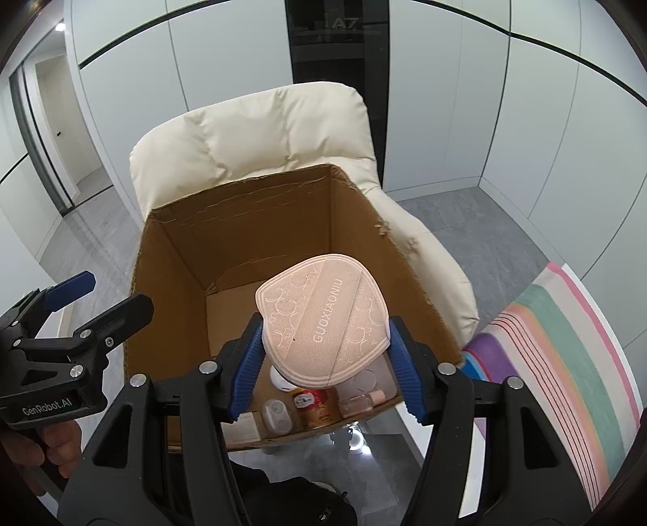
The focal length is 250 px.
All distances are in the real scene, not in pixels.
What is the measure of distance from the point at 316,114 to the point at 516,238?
1.229m

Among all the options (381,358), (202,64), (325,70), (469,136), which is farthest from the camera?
(469,136)

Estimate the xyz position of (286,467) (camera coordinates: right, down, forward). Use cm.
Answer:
(-11.1, 62.9, 53.2)

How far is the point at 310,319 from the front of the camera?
4.14 inches

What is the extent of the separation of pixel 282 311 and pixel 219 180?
0.445 meters

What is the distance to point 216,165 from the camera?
44.7 centimetres

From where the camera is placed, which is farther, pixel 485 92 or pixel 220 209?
pixel 485 92

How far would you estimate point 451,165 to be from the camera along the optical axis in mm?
1180

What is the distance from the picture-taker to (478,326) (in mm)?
784

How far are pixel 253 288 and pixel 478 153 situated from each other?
1414mm

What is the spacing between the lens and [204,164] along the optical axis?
0.430 meters

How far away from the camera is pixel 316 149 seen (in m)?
0.473

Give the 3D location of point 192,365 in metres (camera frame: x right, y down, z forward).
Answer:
(-0.183, 0.153, 0.286)

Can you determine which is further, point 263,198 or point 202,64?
point 202,64

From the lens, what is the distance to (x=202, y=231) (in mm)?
346

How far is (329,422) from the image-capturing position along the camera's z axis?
264mm

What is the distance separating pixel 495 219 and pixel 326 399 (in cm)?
134.3
